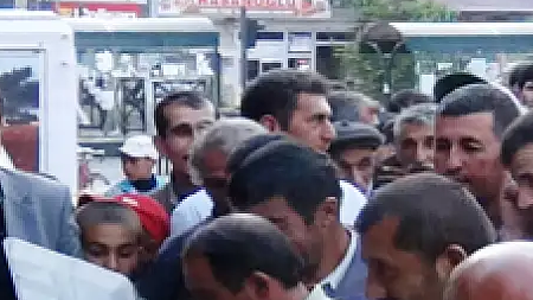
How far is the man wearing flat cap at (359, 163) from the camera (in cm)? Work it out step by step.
Edge pixels: (363, 123), (349, 183)
Actual size ≈ 28.9 cm
Size in the image = √((363 - 349)² + (183 - 123)²) = 62 px
Focal length ≈ 1720 px
Distance = focal length · actual size / size in the image = 1720 · 28.9 / 62 = 801.7 cm
